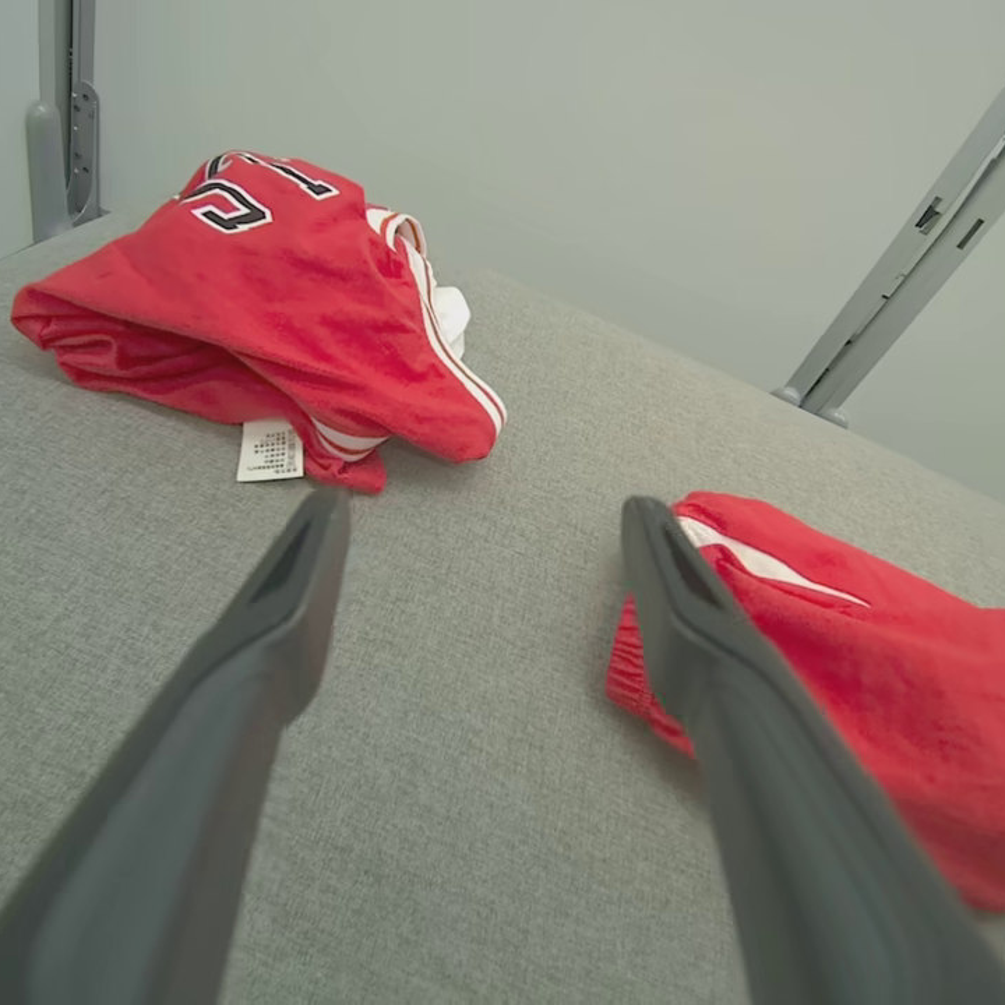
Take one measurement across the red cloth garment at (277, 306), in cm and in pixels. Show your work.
Physical size ≈ 16.5 cm
Opposite edges: (112, 242), (493, 391)
Size in the image = √((493 − 112)² + (391 − 242)²) = 409 px
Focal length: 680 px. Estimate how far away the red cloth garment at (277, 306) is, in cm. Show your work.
Depth = focal length × physical size ÷ size in the image = 680 × 16.5 ÷ 409 = 27.4 cm
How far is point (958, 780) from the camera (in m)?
0.202
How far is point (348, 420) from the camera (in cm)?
25.8
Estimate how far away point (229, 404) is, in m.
0.277
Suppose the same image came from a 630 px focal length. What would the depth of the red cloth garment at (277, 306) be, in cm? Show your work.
Depth = focal length × physical size ÷ size in the image = 630 × 16.5 ÷ 409 = 25.4 cm
